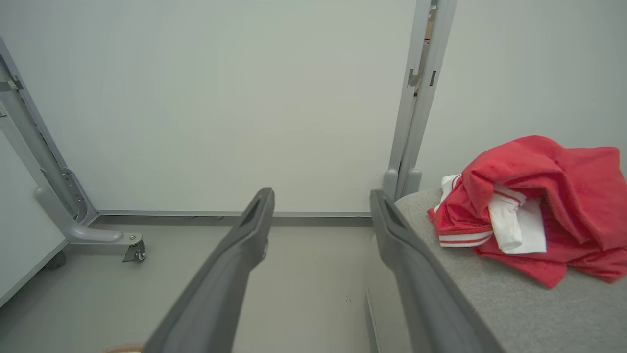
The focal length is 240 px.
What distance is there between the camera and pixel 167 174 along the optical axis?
0.71 meters

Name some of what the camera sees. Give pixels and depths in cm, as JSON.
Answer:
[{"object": "seat", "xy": [490, 294], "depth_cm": 25.0}]

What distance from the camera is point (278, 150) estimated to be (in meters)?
0.67

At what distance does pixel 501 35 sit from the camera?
0.52 meters

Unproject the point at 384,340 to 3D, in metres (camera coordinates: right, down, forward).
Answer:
(0.113, 0.260, 0.373)

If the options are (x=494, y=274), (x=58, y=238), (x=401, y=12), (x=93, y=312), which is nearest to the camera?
(x=494, y=274)

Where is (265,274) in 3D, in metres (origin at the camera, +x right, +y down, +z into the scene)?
(-0.132, 0.275, 0.666)

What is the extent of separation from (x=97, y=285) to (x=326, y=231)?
0.67m

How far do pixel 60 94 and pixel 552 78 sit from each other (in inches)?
48.69

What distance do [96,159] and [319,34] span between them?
0.71 meters

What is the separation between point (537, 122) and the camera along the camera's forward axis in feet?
2.02

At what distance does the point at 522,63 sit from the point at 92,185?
1230 mm

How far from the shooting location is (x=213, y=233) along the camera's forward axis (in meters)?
0.80

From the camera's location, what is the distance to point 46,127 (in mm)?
632

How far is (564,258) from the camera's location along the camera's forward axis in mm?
235

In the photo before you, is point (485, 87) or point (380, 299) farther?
point (485, 87)

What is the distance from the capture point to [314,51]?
1.783ft

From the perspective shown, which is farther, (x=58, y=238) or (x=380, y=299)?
(x=58, y=238)
